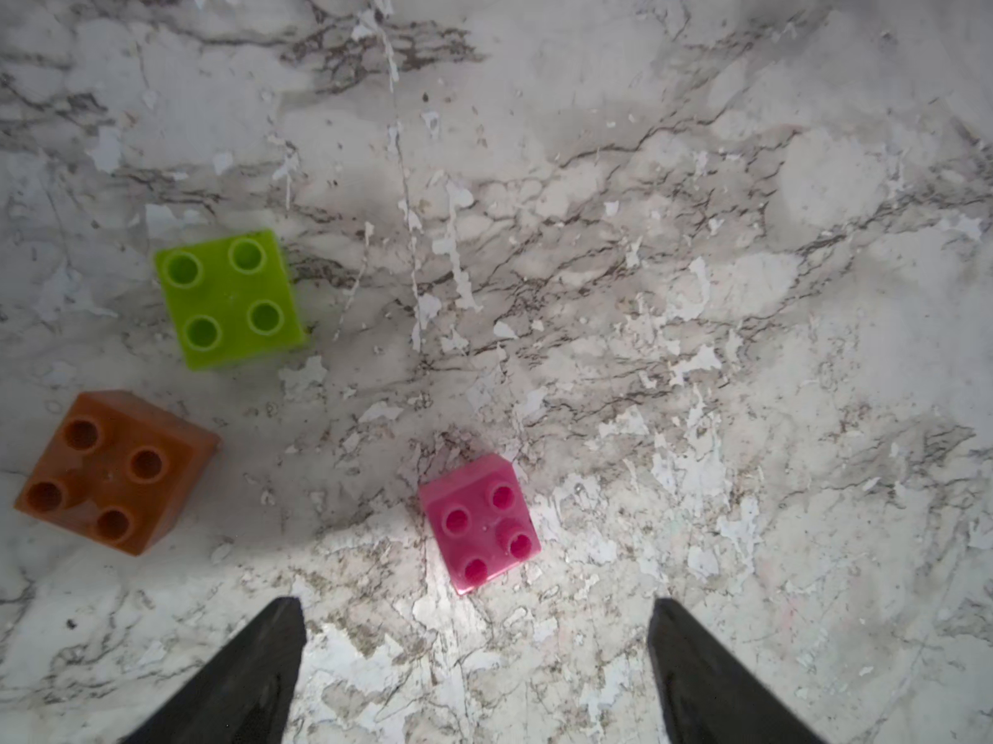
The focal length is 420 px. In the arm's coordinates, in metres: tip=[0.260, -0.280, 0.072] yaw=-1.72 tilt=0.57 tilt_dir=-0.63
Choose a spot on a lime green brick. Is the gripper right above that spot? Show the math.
Lime green brick: at (225, 280)
Spot straight below the gripper: (434, 551)
Error right in the image: about -0.060 m
Error up in the image: about 0.077 m
Image right, in the arm's axes = (cos(yaw), sin(yaw)) = (cos(-1.72), sin(-1.72)) = (-0.149, -0.989)
Image up, in the arm's axes = (-sin(yaw), cos(yaw)) = (0.989, -0.149)
Move = error right * image right + error up * image up = -0.060 * (-0.149, -0.989) + 0.077 * (0.989, -0.149) = (0.085, 0.048) m
Goal = tip + move = (0.260, -0.280) + (0.085, 0.048) = (0.345, -0.232) m
Length of the move = sqrt(0.085^2 + 0.048^2) = 0.098 m
Lined up (within 0.02 m)? 0.098 >= 0.02, so no
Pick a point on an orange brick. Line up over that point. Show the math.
Orange brick: at (122, 463)
Spot straight below the gripper: (434, 551)
Error right in the image: about -0.086 m
Error up in the image: about 0.029 m
Image right, in the arm's axes = (cos(yaw), sin(yaw)) = (cos(-1.72), sin(-1.72)) = (-0.149, -0.989)
Image up, in the arm's axes = (-sin(yaw), cos(yaw)) = (0.989, -0.149)
Move = error right * image right + error up * image up = -0.086 * (-0.149, -0.989) + 0.029 * (0.989, -0.149) = (0.041, 0.081) m
Goal = tip + move = (0.260, -0.280) + (0.041, 0.081) = (0.301, -0.199) m
Length of the move = sqrt(0.041^2 + 0.081^2) = 0.091 m
Lined up before moving (within 0.02 m)? 0.091 >= 0.02, so no
